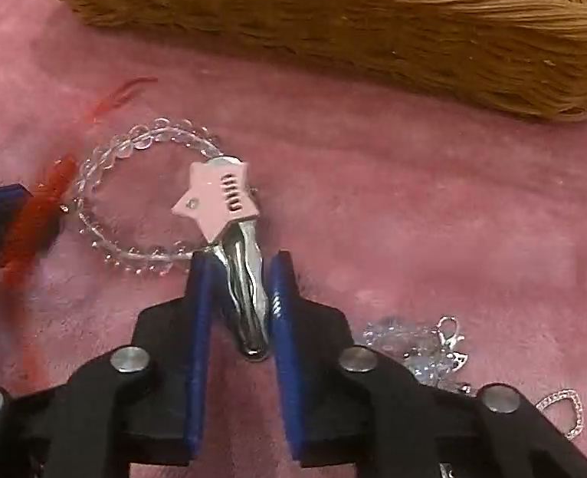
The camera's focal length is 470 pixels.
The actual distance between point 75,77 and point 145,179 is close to 2.6in.
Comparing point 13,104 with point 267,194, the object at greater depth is point 13,104.
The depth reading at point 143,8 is 6.4in.
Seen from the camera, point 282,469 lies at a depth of 4.2in.
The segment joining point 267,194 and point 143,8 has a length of 3.7in.
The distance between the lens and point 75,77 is 6.8in.
